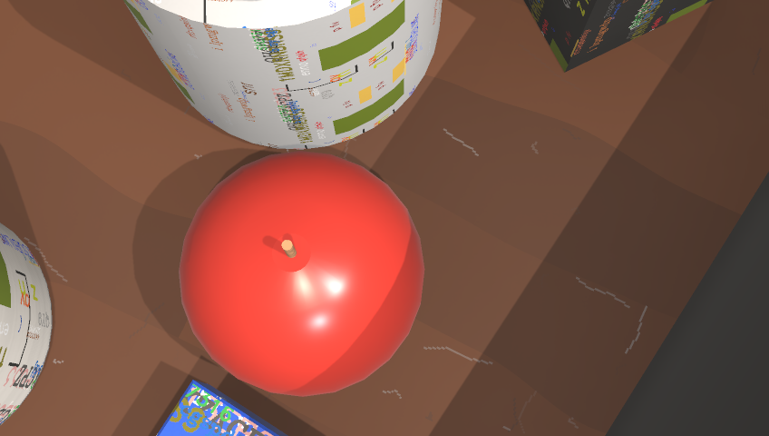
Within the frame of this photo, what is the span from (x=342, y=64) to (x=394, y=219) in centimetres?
4.2

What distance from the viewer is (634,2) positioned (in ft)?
0.95

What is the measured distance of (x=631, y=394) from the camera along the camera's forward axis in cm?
30.2

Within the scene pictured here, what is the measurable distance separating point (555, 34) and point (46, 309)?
6.76 inches

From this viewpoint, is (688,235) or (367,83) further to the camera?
(688,235)

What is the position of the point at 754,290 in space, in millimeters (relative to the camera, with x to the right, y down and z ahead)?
(85, 16, 238)

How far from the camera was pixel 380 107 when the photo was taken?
302 mm

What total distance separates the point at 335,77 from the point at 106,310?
107 millimetres

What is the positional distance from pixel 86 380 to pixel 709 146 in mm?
201

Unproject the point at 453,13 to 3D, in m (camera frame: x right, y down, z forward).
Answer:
(0.022, -0.065, 0.330)

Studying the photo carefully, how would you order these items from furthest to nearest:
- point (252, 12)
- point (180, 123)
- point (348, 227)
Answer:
point (180, 123)
point (348, 227)
point (252, 12)

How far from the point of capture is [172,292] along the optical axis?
312 mm

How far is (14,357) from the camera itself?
281 mm

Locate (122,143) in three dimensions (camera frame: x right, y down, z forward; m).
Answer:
(-0.081, -0.023, 0.322)

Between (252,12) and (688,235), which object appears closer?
(252,12)

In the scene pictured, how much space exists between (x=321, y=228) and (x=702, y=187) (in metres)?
0.13

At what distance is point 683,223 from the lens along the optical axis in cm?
31.4

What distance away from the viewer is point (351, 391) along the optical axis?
0.30m

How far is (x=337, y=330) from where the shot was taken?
25.4 cm

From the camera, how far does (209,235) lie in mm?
260

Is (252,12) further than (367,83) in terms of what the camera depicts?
No

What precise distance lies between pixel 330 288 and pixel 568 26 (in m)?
0.11

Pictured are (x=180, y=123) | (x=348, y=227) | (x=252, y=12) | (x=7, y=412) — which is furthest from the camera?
(x=180, y=123)
